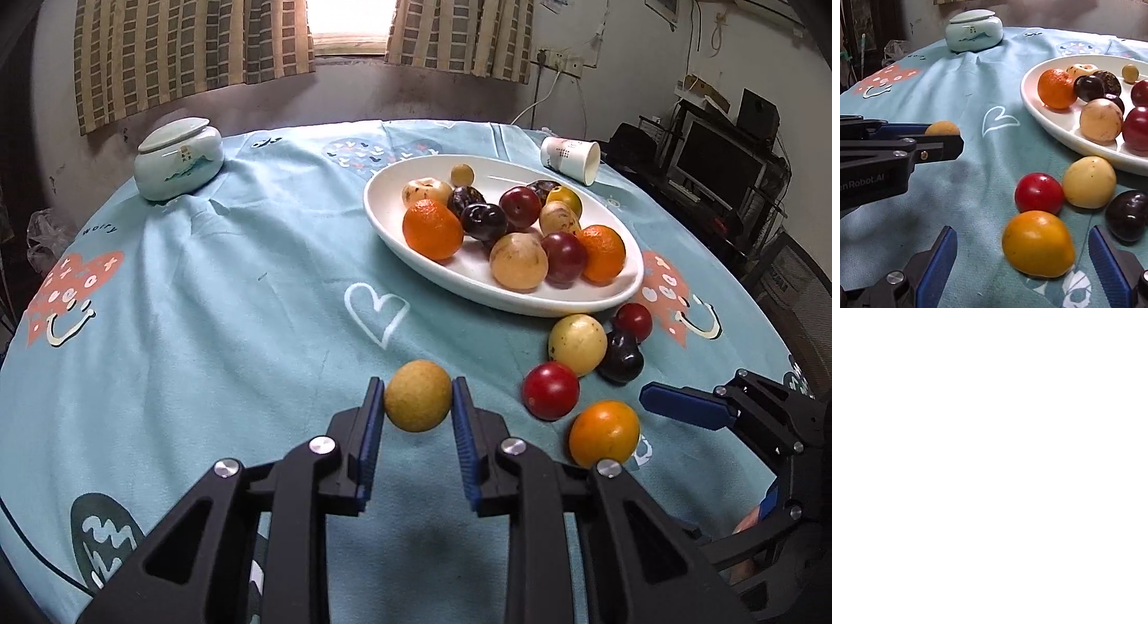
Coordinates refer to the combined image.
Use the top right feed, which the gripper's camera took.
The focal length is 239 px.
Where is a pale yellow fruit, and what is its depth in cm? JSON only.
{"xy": [1089, 181], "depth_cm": 14.7}
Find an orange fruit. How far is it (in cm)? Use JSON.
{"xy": [1037, 243], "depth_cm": 11.8}
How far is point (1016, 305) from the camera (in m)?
0.121
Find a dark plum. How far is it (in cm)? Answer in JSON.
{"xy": [1130, 209], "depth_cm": 13.7}
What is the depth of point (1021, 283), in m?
0.130
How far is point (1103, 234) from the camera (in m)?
0.104
